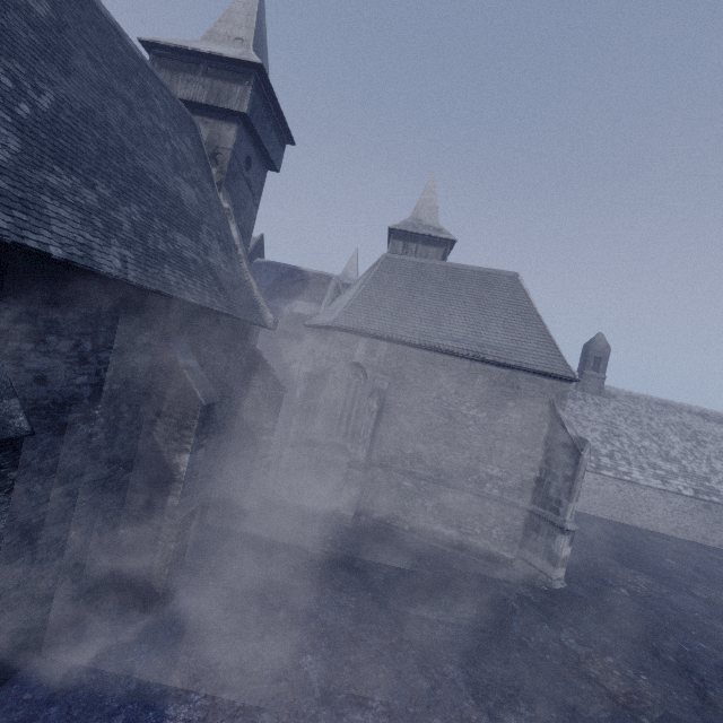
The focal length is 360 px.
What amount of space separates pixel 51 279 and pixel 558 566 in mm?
15788

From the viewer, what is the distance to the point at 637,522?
23.8 m

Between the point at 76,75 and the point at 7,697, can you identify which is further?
the point at 76,75

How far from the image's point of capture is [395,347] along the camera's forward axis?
51.1 feet

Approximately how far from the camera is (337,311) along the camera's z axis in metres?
17.5

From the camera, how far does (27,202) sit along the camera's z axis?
4.64 meters

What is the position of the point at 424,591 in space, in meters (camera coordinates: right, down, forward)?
(1.94, 7.10, 11.17)

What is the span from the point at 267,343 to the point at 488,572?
1596cm

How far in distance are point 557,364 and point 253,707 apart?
13.6m

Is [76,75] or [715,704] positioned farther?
[715,704]

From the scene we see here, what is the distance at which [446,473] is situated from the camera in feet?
48.3

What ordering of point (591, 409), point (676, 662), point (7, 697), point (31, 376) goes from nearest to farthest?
point (31, 376) → point (7, 697) → point (676, 662) → point (591, 409)

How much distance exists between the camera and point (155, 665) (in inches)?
269

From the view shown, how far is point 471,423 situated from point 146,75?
15.3 metres

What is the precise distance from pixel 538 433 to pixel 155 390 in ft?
42.6

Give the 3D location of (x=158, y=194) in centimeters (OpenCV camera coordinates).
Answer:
(-475, -390, 847)

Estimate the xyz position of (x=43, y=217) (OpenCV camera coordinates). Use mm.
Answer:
(-4203, -1903, 4777)

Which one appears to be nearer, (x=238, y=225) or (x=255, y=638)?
(x=255, y=638)

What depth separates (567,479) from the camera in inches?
507

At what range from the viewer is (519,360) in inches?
559

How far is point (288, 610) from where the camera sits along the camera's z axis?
9.04 meters

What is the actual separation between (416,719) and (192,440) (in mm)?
7108

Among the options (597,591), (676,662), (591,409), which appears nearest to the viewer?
(676,662)
